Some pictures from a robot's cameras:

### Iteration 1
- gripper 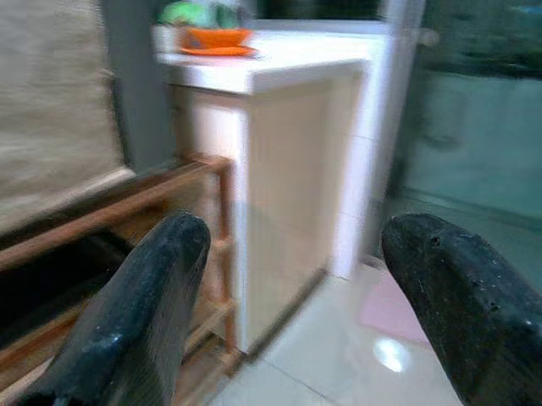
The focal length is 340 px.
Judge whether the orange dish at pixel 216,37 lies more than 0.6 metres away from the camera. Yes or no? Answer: yes
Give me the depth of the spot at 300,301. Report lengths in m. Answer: ~1.115 metres
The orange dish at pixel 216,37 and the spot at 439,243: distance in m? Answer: ~0.903 metres

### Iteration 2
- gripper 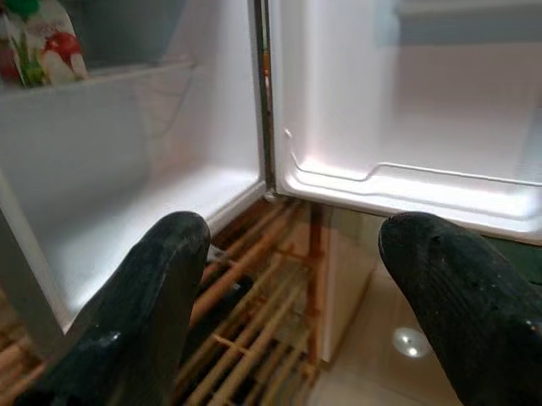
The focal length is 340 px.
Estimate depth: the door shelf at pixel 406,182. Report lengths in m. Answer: ~0.409 metres
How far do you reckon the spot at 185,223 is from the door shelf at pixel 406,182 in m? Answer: ~0.373 metres
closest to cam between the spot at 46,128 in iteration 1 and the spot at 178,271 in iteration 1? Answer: the spot at 178,271 in iteration 1
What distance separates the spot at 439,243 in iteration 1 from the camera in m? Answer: ~0.075 metres
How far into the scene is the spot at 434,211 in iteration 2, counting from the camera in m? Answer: ~0.370 metres
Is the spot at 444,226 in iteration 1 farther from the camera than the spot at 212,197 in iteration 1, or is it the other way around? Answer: the spot at 212,197 in iteration 1
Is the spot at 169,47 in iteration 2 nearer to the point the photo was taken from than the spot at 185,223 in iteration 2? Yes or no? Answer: no
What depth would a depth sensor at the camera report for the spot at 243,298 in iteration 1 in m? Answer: ~0.816 metres
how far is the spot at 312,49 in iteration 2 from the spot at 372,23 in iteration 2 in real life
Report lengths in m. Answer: ~0.074 metres
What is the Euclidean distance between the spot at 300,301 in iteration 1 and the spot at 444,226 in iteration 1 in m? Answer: ~1.088 metres
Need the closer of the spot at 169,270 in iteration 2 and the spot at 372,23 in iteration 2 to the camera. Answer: the spot at 169,270 in iteration 2
